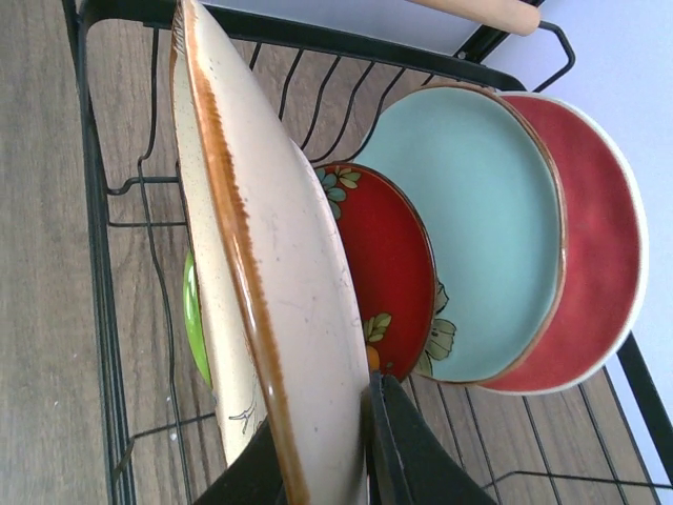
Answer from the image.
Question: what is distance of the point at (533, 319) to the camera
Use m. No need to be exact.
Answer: approximately 0.22 m

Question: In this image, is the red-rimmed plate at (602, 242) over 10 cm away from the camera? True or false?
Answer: true

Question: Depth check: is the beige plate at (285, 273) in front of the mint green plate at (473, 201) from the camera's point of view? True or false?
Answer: true

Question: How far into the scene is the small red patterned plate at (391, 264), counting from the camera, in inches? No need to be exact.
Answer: approximately 10 in

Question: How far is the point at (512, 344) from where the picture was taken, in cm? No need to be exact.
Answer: approximately 23 cm

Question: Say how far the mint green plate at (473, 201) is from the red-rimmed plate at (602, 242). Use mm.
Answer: approximately 77 mm

